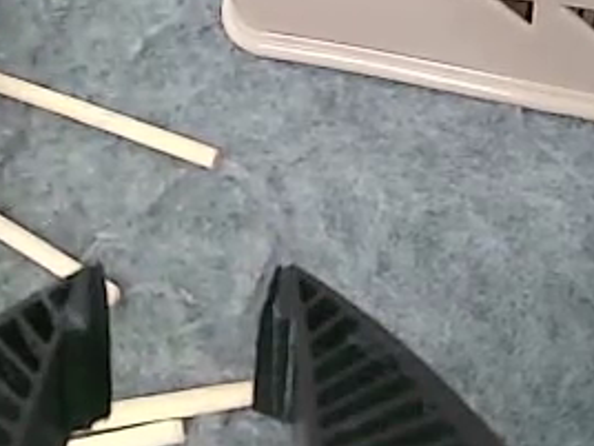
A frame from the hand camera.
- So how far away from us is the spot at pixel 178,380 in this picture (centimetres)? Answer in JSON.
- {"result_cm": 23.8}
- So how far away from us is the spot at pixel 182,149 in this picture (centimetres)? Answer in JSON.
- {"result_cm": 26.7}
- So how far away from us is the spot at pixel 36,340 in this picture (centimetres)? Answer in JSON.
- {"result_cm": 11.5}
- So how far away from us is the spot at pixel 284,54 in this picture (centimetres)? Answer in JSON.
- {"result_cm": 27.4}
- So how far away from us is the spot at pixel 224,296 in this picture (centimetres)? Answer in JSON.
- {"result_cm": 24.7}
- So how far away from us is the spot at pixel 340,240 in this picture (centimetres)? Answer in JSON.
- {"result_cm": 25.0}
